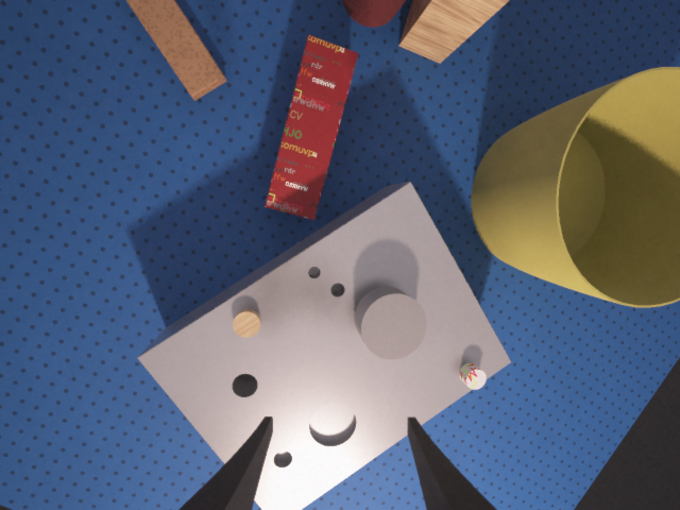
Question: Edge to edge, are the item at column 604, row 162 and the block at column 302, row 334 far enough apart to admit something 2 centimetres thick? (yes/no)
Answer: Yes

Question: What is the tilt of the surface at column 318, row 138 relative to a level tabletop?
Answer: 0°

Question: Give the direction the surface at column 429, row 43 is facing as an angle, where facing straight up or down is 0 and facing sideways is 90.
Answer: 90°

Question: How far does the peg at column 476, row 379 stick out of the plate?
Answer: 1 centimetre

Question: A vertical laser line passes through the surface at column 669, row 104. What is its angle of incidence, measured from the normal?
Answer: 89°

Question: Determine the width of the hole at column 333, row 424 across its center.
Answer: 3 centimetres

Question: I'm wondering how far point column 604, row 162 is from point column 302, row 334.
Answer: 30 centimetres

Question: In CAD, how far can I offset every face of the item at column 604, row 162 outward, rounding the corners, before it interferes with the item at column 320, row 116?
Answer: 12 centimetres

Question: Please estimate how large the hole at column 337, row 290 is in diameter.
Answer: 1 centimetre

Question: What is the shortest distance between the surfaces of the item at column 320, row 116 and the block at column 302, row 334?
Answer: 1 centimetre

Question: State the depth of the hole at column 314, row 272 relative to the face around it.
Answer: 1 centimetre

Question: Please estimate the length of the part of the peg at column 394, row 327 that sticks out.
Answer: 2 centimetres

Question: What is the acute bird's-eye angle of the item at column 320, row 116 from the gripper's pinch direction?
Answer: 74°

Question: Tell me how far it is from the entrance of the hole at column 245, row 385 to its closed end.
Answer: 2 centimetres

